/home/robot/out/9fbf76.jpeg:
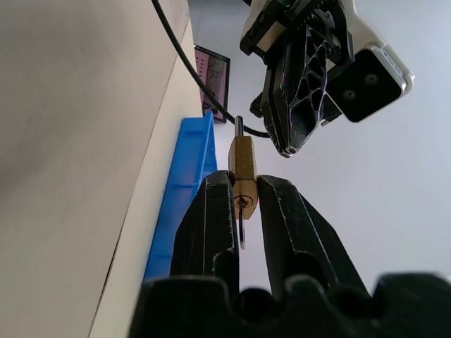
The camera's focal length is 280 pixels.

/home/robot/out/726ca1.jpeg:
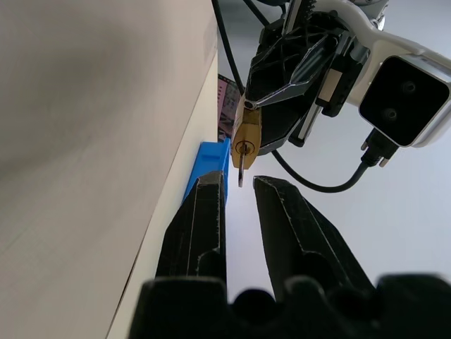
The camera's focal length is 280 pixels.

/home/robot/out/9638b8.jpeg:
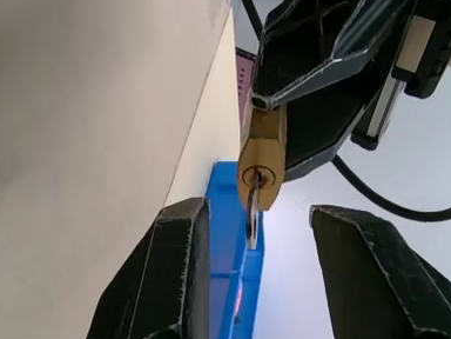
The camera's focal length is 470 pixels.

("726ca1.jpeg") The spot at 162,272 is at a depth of 7cm.
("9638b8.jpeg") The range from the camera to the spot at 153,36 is 32cm.
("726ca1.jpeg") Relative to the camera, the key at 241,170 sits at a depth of 11cm.
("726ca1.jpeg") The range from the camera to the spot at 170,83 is 33cm.
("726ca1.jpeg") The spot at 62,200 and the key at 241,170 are 12cm apart.
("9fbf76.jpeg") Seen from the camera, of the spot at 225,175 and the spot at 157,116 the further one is the spot at 157,116.
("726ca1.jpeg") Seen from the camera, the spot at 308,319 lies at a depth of 5cm.
